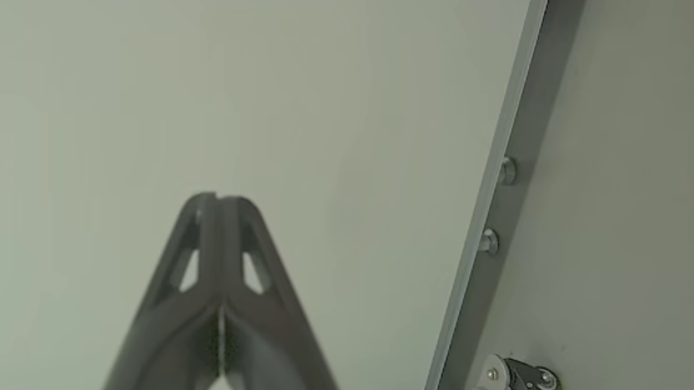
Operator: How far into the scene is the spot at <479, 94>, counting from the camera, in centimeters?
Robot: Approximately 74.8 cm.
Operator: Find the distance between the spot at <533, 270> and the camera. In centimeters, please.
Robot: 86.6 cm from the camera.
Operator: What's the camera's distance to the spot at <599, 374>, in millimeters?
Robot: I'd say 759 mm.
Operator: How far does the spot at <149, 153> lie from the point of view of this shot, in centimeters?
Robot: Close to 66.5 cm.
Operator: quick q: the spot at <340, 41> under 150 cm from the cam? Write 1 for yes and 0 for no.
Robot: 1
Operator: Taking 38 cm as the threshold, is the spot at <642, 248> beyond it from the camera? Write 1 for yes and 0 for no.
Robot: 1
